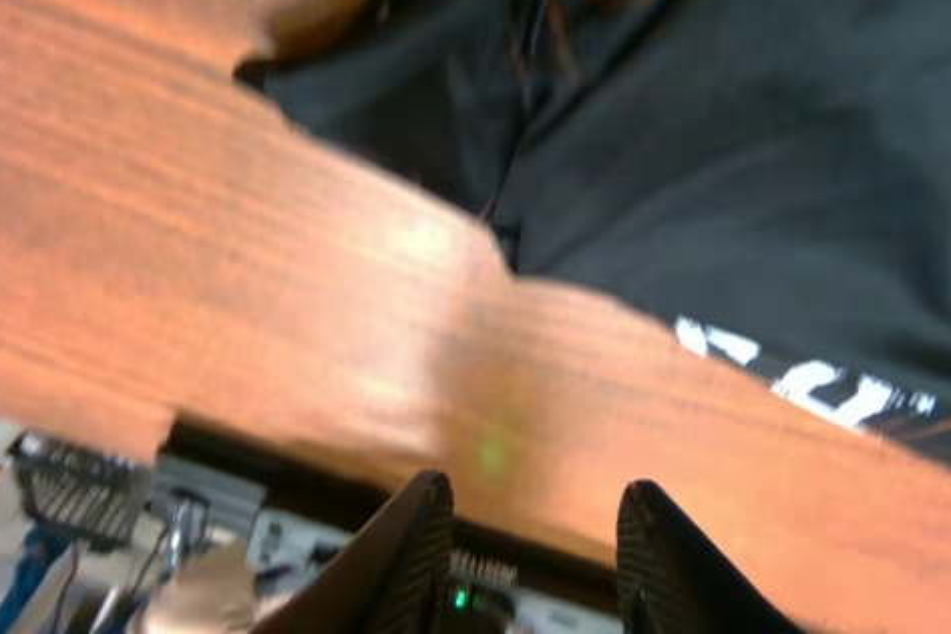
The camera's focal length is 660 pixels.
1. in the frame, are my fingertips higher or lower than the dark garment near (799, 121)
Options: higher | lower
lower
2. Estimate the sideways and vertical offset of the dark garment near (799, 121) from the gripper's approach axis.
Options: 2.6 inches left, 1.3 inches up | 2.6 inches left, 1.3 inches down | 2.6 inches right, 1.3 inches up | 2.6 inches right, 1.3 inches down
2.6 inches right, 1.3 inches up
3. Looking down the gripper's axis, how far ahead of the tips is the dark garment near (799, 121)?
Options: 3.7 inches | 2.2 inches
3.7 inches
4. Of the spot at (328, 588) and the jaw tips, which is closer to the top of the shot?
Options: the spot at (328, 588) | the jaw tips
the jaw tips
